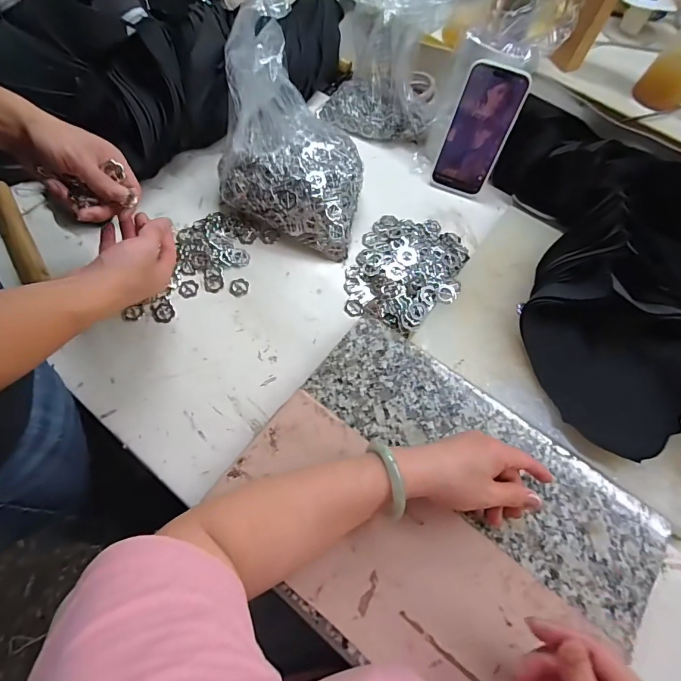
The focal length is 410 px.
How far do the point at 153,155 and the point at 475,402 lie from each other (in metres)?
0.531

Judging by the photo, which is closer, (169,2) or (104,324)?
(104,324)

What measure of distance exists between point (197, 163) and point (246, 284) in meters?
0.235

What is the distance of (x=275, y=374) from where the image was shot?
48.6 centimetres

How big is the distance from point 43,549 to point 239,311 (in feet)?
3.294

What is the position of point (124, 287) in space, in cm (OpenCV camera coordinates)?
(-19.5, -4.9, 36.3)

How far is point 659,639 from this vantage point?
1.341 ft

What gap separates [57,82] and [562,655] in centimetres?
85.3

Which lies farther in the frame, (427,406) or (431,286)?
(431,286)

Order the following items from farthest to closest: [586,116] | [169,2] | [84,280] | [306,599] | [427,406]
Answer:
[169,2] → [586,116] → [427,406] → [306,599] → [84,280]

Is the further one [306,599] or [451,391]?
[451,391]

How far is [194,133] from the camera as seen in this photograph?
574 millimetres

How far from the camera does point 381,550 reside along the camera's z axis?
1.285 ft

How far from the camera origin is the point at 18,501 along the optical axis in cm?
38.7

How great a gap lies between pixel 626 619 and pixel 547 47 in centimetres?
64.1

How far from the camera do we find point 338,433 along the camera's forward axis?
436 millimetres

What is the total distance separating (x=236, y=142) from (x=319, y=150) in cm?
10.7

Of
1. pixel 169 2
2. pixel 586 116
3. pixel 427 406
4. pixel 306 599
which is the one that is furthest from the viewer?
pixel 169 2

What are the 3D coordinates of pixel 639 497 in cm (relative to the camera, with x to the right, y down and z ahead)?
(30.7, 16.1, 43.9)

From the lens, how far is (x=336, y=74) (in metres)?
0.752

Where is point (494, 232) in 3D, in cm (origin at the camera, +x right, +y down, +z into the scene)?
(22.1, -15.7, 59.3)

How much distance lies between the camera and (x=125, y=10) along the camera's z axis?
23.14 inches

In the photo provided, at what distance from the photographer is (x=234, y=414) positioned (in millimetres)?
462
